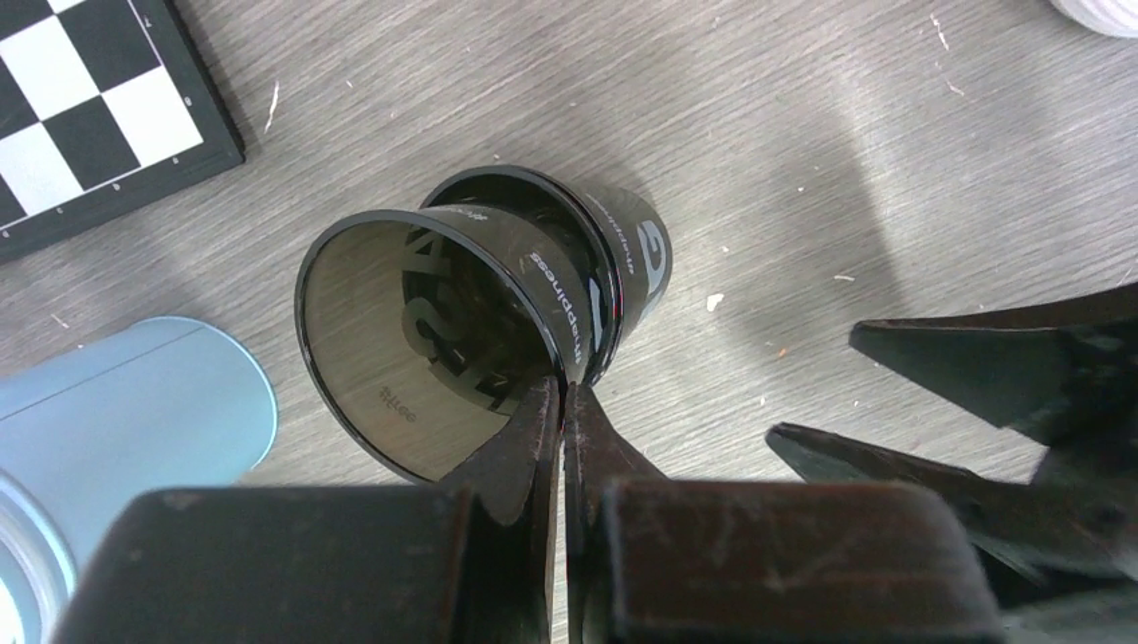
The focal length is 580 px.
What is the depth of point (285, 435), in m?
0.344
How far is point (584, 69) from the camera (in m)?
0.269
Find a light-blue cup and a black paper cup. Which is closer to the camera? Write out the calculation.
Light-blue cup: at (140, 415), depth ≈ 25.5 cm
Black paper cup: at (444, 305), depth ≈ 20.0 cm
Compare the depths: 20.0 < 25.5
Closer to the camera: black paper cup
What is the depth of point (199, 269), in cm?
31.5
